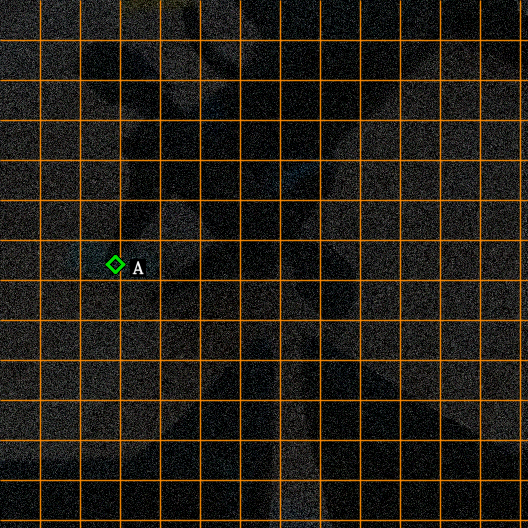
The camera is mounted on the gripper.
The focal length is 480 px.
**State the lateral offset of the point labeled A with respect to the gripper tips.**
0.089 m left

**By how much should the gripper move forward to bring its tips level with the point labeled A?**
0.182 m

